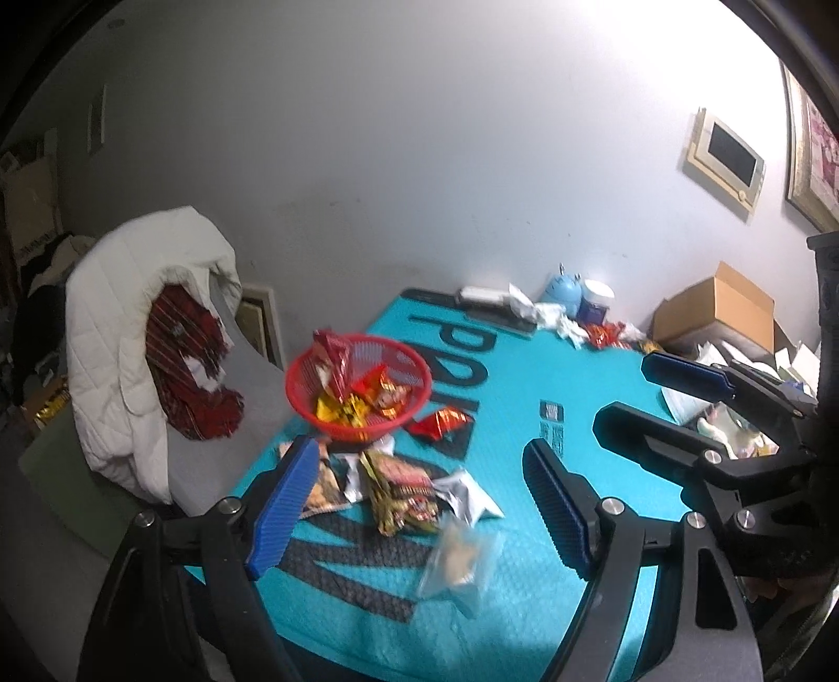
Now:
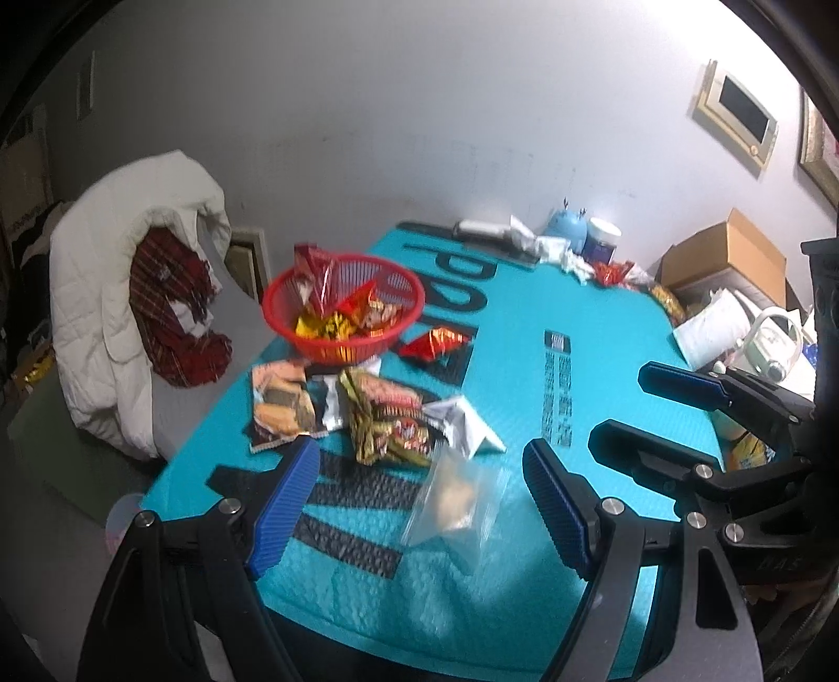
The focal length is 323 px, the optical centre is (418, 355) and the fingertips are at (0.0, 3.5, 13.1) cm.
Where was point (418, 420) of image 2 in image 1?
[428, 496]
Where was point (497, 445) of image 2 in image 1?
[495, 513]
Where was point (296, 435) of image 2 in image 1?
[323, 506]
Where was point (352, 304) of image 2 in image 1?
[366, 385]
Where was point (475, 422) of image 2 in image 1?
[476, 495]
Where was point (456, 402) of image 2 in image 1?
[460, 478]
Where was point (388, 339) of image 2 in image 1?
[400, 420]
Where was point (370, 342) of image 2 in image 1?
[384, 425]
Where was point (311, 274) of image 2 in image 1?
[329, 360]
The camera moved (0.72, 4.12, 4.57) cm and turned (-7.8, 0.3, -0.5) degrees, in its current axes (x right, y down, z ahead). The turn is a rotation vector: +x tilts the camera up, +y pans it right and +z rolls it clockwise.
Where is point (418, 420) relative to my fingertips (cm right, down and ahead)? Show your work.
In image 1: (428, 496)
Lens distortion: too large to triangulate
Depth by eye ≈ 24.6 cm
Right of the camera = (x − centre x) × depth ÷ focal length = (418 − 418) × 24.6 ÷ 323 = 0.0 cm
Down from the camera = (y − centre y) × depth ÷ focal length = (420 − 355) × 24.6 ÷ 323 = 5.0 cm
Offset = (right, down, depth) − fingertips = (0.0, 5.0, 24.6) − (0.0, 3.5, 13.1) = (0.0, 1.5, 11.5) cm
Between the fingers? no
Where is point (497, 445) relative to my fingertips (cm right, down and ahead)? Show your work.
In image 1: (495, 513)
Lens distortion: too large to triangulate
Depth by eye ≈ 26.9 cm
Right of the camera ≈ 6.9 cm
Down from the camera ≈ 7.9 cm
Offset = (right, down, depth) − fingertips = (6.9, 7.9, 26.9) − (0.0, 3.5, 13.1) = (6.9, 4.4, 13.8) cm
Between the fingers? no
